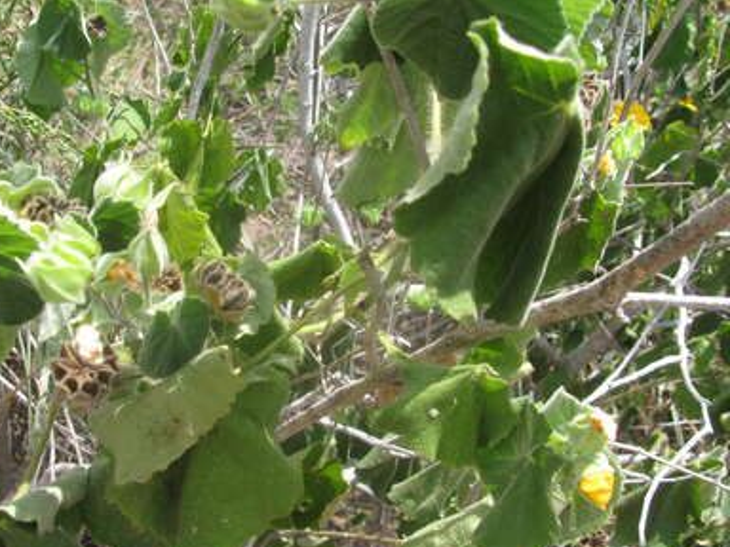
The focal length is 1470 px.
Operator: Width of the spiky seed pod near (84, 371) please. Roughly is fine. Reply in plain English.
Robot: 2 centimeters, roughly.
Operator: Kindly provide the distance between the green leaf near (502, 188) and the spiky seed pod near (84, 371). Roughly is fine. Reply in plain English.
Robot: Estimated: 11 centimeters.
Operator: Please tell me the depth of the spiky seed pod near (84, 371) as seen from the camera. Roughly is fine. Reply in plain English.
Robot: 34 centimeters, roughly.
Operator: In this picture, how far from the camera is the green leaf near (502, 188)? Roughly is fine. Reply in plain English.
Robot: It's about 29 centimeters away.
